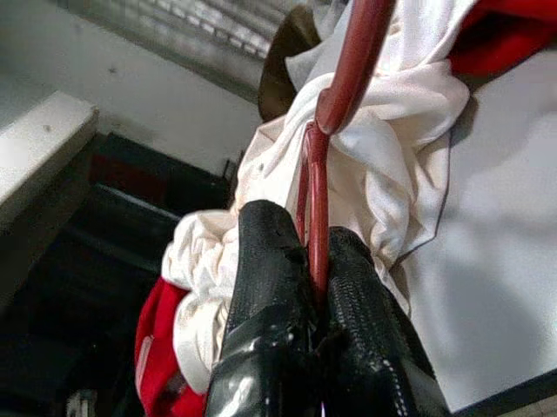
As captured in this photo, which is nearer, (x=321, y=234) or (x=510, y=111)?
(x=321, y=234)

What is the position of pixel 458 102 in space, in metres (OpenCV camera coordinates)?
(0.107, -0.063, 0.207)

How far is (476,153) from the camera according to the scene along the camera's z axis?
200 millimetres

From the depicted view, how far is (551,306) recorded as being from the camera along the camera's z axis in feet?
0.450

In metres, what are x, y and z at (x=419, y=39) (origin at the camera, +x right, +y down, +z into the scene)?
(0.079, -0.095, 0.195)

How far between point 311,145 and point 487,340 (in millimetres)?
131

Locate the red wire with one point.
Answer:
[349, 69]

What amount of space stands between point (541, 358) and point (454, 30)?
156mm

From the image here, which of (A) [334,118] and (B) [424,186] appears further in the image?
(B) [424,186]

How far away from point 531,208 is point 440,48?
0.096 m

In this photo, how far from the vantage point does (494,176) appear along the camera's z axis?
0.183 meters

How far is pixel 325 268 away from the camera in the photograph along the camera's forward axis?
70 millimetres

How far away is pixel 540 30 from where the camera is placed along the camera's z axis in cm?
17.6

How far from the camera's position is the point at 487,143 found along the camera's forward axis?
0.640 ft

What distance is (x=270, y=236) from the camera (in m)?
0.077

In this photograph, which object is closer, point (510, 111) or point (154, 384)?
point (510, 111)

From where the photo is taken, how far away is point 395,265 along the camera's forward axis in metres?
0.228

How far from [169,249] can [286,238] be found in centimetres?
43.5
